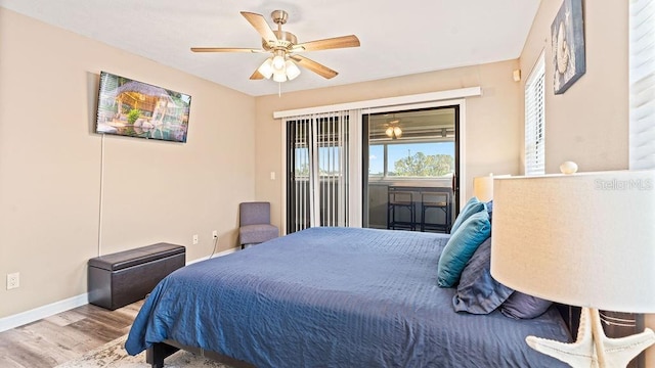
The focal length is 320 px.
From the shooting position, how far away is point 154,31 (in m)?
2.92

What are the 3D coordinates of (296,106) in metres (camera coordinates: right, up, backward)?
(-0.47, 1.17, -4.88)

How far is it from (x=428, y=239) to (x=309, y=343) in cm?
159

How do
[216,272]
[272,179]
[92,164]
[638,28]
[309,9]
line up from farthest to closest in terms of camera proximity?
1. [272,179]
2. [92,164]
3. [309,9]
4. [216,272]
5. [638,28]

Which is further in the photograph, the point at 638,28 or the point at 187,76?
the point at 187,76

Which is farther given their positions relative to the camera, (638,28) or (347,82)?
(347,82)

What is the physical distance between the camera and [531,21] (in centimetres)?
277

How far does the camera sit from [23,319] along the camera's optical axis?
2.63 meters

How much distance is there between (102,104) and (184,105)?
93 cm

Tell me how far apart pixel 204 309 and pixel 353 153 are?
3.10m

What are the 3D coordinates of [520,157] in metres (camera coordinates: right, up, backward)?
(2.10, 0.28, -3.50)

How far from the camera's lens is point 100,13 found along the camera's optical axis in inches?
103

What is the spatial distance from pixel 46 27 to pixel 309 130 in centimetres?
297

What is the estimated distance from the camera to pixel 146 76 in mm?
3582

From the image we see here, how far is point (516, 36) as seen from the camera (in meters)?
3.04

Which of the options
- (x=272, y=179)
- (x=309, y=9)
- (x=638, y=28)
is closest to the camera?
(x=638, y=28)

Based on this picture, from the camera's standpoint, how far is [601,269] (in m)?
0.65

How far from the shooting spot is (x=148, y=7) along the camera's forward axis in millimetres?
2529

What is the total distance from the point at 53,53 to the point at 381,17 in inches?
112

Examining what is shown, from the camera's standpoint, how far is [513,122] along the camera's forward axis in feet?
11.8

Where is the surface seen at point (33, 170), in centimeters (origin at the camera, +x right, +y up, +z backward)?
(-246, 12, -269)

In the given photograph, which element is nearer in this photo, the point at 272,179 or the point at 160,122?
the point at 160,122

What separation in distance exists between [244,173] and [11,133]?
2.77m
